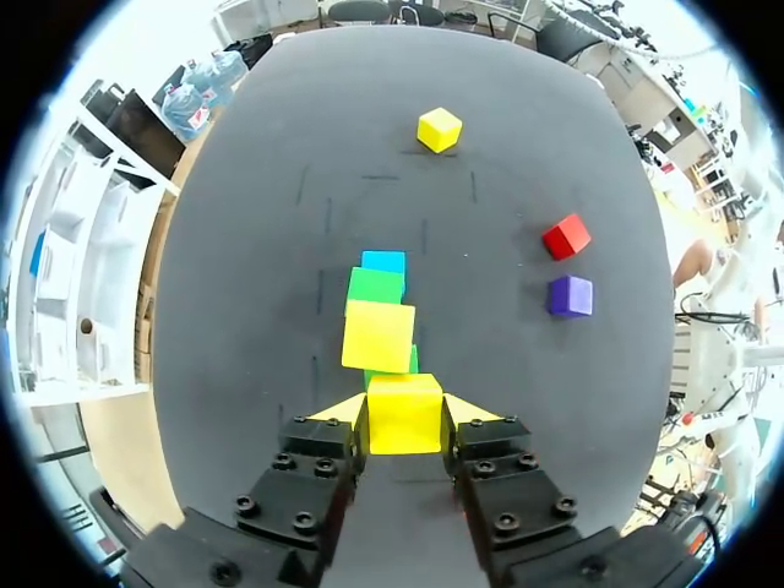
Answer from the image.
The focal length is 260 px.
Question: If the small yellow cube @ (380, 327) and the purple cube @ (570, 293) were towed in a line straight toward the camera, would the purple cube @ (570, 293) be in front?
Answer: No

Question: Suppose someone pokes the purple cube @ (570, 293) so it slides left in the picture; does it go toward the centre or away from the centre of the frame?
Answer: Toward the centre

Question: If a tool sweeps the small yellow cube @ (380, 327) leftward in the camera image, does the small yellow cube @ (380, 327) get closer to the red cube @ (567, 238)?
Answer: No

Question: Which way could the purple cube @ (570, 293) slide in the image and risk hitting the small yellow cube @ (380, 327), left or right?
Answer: Left

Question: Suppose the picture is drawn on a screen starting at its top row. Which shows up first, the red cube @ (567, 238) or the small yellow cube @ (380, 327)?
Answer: The red cube

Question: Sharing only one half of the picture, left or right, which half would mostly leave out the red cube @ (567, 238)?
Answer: Left

